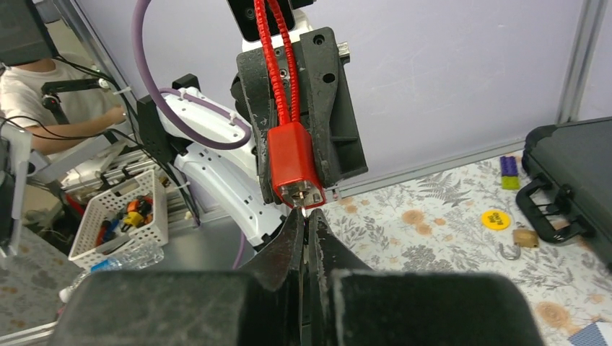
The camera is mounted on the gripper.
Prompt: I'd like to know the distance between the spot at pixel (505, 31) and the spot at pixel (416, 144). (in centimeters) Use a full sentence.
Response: The actual distance between the spot at pixel (505, 31) and the spot at pixel (416, 144) is close to 31.8 cm.

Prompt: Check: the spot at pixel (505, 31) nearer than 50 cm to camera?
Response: no

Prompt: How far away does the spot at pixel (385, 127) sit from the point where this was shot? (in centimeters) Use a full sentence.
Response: From the viewpoint of this photo, the spot at pixel (385, 127) is 79.9 cm away.

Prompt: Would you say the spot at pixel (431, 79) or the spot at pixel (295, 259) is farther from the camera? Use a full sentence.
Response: Of the spot at pixel (431, 79) and the spot at pixel (295, 259), the camera is farther from the spot at pixel (431, 79).

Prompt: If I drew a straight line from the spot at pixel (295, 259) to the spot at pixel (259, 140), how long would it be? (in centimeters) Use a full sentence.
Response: The distance of the spot at pixel (295, 259) from the spot at pixel (259, 140) is about 9.6 cm.

